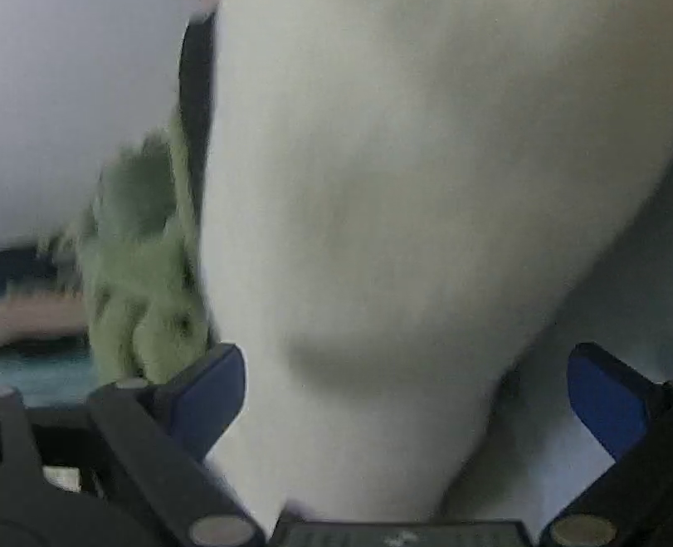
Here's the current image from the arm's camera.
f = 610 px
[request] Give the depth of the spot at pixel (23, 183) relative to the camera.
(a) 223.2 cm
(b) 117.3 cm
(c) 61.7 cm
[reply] (a)
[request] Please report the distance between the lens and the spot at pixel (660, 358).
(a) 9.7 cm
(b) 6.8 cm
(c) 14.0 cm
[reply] (c)
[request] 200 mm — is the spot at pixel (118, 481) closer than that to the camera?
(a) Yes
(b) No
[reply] (a)
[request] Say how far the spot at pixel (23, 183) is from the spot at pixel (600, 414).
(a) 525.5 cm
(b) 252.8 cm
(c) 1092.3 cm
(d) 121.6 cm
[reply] (b)
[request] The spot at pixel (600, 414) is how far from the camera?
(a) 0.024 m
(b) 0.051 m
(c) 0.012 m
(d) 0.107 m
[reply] (d)
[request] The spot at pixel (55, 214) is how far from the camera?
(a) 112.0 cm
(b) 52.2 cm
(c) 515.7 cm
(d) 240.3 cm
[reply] (d)
